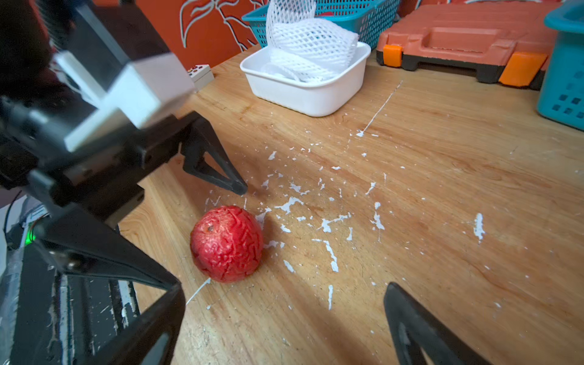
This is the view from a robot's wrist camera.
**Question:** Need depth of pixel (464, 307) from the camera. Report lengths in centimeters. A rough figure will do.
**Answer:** 16 cm

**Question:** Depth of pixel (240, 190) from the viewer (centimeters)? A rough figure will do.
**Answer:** 21 cm

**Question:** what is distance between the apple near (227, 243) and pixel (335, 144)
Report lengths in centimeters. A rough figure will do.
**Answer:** 21 cm

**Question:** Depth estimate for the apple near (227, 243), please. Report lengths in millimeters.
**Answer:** 172 mm

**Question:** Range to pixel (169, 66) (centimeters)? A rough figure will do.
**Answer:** 12 cm

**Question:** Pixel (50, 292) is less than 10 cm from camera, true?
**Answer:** nope

